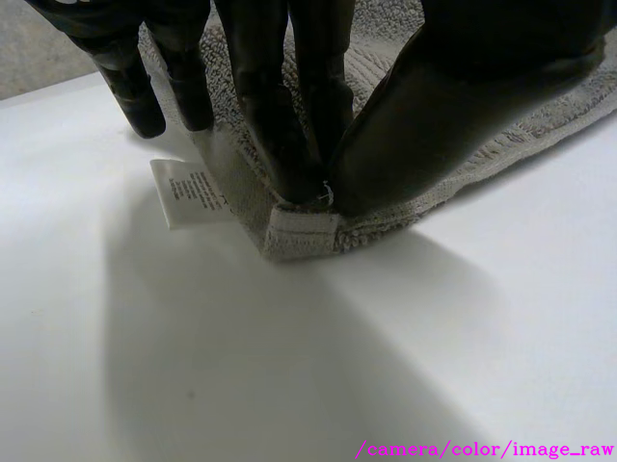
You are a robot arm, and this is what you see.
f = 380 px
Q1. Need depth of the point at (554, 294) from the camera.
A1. 103 mm

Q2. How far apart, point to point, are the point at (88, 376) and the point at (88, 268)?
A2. 48 mm

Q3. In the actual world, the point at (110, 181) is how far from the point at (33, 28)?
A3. 479 mm

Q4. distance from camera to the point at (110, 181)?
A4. 181 mm

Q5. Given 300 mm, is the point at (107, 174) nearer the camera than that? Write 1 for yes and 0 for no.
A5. 1

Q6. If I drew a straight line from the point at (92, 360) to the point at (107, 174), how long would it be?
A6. 115 mm

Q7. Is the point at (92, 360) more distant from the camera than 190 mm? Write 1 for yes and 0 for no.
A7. 0

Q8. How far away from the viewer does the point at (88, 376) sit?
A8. 98 mm

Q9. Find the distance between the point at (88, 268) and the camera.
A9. 133 mm

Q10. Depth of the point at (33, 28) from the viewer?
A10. 494 mm

